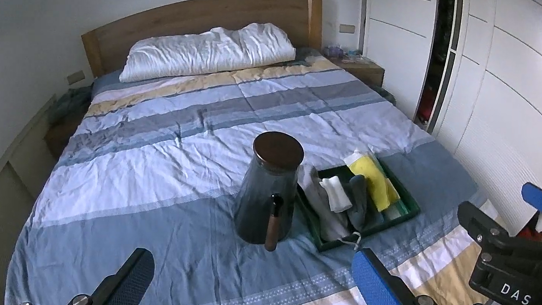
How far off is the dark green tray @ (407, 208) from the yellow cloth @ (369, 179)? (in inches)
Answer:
Around 5.8 in
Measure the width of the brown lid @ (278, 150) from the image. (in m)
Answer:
Around 0.086 m
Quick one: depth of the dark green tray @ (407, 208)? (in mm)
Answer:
Around 543 mm
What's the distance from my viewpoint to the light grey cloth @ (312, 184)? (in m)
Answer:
Around 0.569 m
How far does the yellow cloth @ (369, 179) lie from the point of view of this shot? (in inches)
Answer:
Around 21.9 in
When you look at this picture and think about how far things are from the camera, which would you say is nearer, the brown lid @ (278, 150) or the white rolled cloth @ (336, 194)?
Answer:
The brown lid
